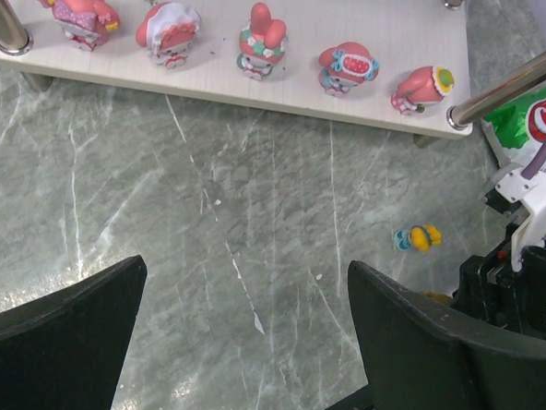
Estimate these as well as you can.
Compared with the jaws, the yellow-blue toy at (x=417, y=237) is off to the right.
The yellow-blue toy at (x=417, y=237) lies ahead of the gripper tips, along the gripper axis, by 16.6 cm.
